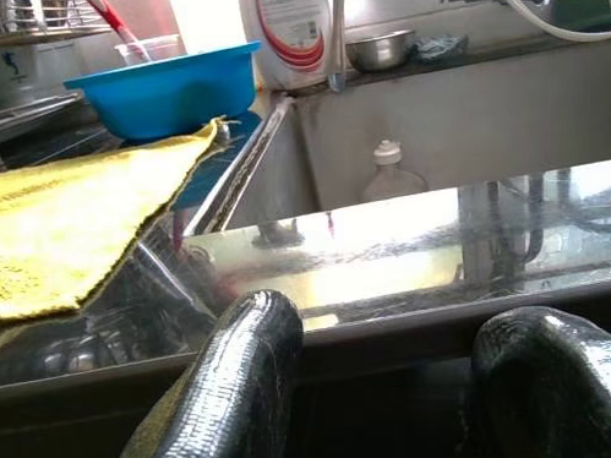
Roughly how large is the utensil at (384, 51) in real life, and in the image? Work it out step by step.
True size ≈ 7.6 cm
Edges: (349, 60), (414, 45)
Size in pixels = √((414 - 349)² + (60 - 45)²) = 67 px
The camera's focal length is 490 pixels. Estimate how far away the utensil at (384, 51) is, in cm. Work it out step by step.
Depth = focal length × true size / size in pixels = 490 × 7.6 / 67 = 55.6 cm
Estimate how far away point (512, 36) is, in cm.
55.8
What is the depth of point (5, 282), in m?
0.166
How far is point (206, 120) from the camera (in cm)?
41.3
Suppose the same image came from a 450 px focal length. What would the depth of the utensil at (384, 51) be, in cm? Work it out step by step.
Depth = focal length × true size / size in pixels = 450 × 7.6 / 67 = 51.0 cm
